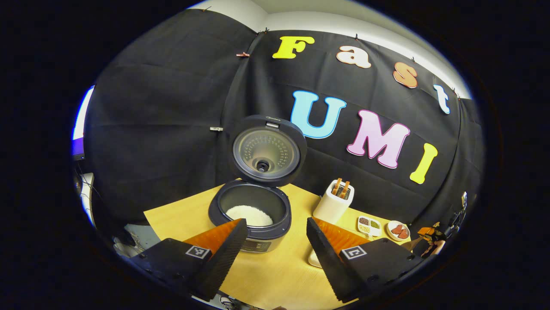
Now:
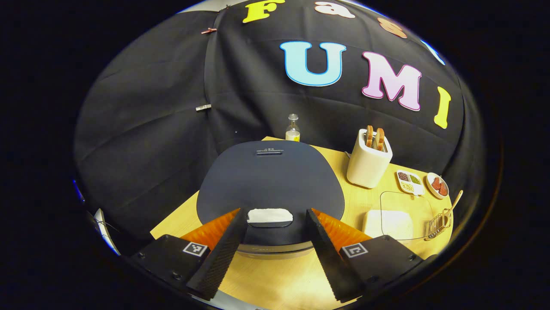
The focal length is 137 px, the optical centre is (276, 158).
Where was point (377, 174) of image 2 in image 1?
[335, 215]
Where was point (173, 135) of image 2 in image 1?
[184, 144]
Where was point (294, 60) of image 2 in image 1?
[300, 110]
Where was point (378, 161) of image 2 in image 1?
[338, 205]
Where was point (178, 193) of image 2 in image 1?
[169, 192]
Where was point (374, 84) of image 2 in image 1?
[359, 142]
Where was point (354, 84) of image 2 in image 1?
[342, 140]
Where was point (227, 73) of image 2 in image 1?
[245, 106]
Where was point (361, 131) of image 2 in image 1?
[334, 181]
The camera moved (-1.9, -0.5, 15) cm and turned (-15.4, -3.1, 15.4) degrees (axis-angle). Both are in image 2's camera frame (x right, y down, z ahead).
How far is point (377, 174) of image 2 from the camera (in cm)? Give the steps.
Match in image 1: (335, 215)
Lens distortion: too large to triangulate
Depth ≈ 36.5 cm
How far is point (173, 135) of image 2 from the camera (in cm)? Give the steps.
Match in image 1: (184, 144)
Lens distortion: too large to triangulate
Depth ≈ 61.7 cm
